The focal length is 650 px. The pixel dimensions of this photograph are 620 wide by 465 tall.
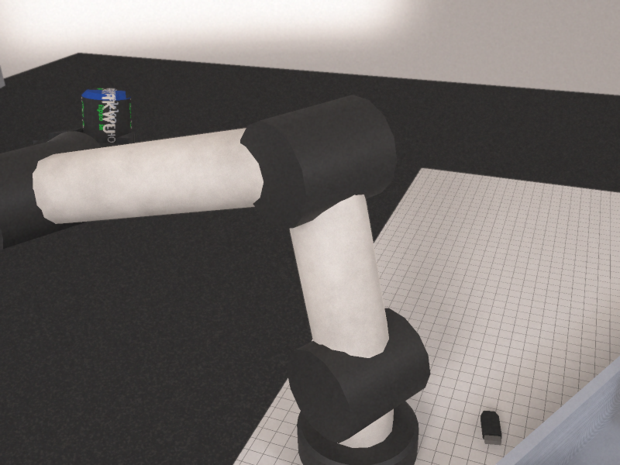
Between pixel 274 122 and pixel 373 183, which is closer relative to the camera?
pixel 274 122

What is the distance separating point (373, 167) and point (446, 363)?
319 mm

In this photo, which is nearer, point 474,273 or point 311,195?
point 311,195

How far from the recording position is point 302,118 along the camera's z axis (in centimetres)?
49.9

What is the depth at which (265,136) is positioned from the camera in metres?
0.498

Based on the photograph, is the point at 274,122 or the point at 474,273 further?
the point at 474,273

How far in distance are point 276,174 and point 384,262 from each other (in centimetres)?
46.5

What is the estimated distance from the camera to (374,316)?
550 mm

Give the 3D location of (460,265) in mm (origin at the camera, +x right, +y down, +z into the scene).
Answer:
(214, 47, 928)

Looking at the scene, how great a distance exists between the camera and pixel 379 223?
2.952m

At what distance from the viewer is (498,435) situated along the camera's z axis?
25.04 inches

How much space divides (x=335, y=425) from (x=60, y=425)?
1.590 m

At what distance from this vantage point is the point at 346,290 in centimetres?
53.4

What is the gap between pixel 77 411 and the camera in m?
1.954

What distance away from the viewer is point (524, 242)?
979mm

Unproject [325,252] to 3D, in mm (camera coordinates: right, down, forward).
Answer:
(12, 16, 525)

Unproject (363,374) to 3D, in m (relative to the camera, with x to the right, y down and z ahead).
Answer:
(0.044, 0.118, 0.544)

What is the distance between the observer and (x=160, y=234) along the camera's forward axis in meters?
2.917

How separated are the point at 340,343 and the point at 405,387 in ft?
0.244

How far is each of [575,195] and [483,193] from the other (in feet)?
0.500

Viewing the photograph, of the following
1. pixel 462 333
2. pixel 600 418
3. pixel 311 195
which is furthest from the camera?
pixel 462 333

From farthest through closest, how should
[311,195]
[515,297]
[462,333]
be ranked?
[515,297] → [462,333] → [311,195]

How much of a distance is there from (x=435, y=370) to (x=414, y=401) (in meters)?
0.056
